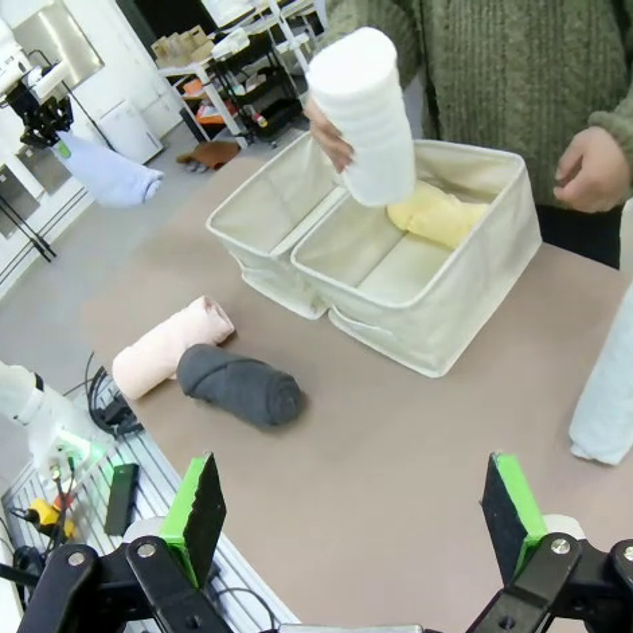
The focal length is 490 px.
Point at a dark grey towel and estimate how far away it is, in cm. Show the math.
Position in the image: (238, 383)
Edges: (229, 410), (252, 359)
Size in the image = √((252 - 229)² + (410 - 359)²) = 56 px
Physical size ≈ 7.6 cm
Distance from the camera = focal length · physical size / size in the image = 490 · 7.6 / 56 = 66.5 cm
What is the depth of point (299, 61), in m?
3.009
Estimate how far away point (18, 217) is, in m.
3.478
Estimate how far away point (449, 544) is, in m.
0.484
